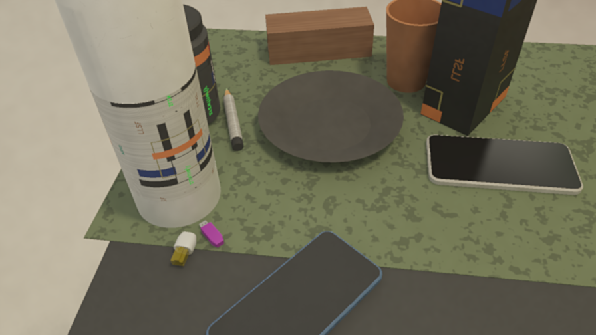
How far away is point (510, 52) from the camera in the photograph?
55.0 cm

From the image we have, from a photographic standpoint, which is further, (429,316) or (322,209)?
(322,209)

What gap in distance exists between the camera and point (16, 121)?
6.575 feet

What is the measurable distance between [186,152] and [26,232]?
1.42 meters

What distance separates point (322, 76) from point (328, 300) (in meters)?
0.32

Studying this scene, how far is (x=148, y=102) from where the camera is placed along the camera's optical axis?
386 mm

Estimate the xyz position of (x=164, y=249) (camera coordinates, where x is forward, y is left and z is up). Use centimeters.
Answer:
(47.6, 12.8, -7.9)

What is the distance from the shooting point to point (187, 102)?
41.2 centimetres

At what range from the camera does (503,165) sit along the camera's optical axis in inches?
20.85

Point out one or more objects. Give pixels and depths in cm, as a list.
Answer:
- plug [183,248]: 46.1 cm
- plate [330,115]: 60.4 cm
- block [319,35]: 66.9 cm

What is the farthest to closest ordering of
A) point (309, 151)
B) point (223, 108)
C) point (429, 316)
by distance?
point (223, 108) → point (309, 151) → point (429, 316)

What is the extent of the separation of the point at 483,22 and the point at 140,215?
0.39 m

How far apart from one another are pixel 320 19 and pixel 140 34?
0.38m

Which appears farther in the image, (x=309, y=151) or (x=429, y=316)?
(x=309, y=151)

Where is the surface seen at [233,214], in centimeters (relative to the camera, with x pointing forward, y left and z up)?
(50.4, 6.6, -4.8)

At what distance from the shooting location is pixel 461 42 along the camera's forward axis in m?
0.51

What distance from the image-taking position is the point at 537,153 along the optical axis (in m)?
0.54

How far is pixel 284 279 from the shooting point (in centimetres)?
43.8
